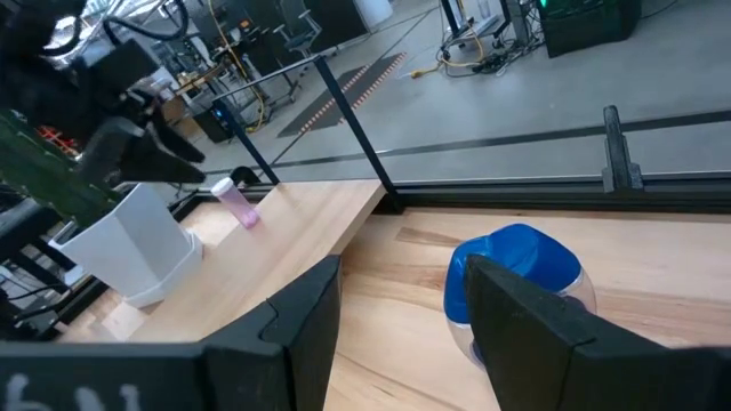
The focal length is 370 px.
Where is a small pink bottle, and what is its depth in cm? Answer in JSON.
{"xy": [224, 190], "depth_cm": 42.3}
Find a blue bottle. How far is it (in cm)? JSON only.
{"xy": [519, 247], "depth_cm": 17.1}
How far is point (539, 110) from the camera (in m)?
2.02
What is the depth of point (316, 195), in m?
0.43
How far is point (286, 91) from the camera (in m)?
4.84
